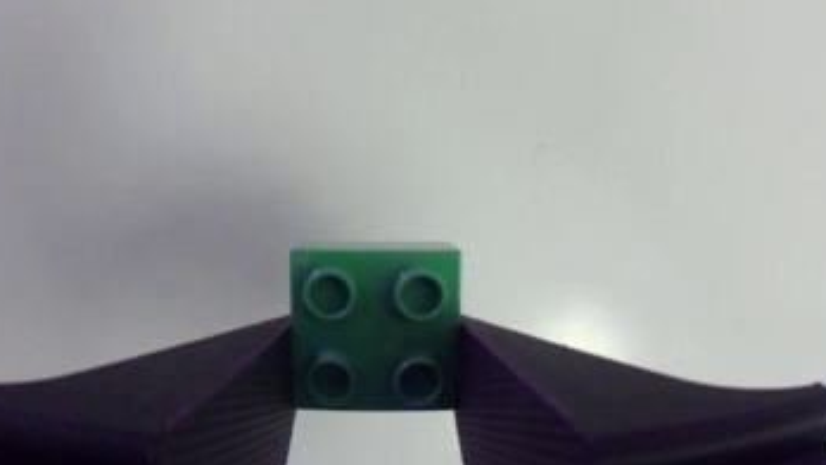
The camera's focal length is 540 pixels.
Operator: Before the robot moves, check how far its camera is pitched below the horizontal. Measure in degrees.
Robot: About 81°.
